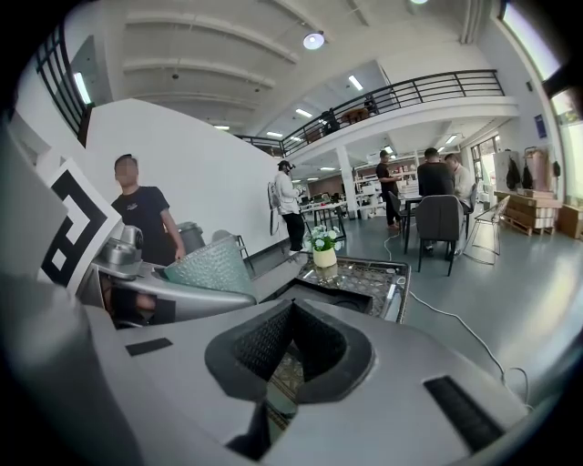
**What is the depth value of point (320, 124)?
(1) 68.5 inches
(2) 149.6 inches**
2

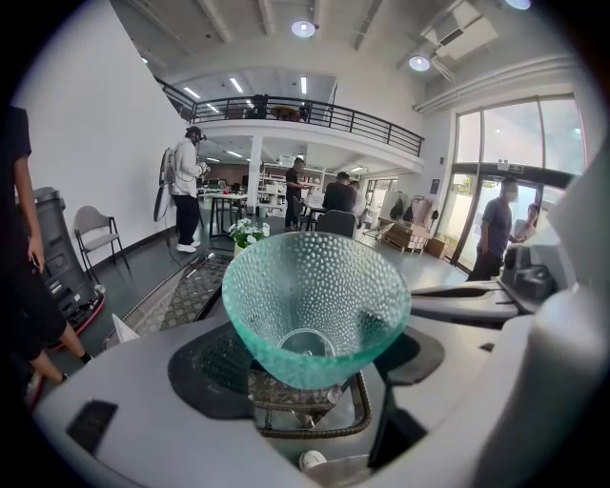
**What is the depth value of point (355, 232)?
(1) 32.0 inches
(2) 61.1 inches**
2

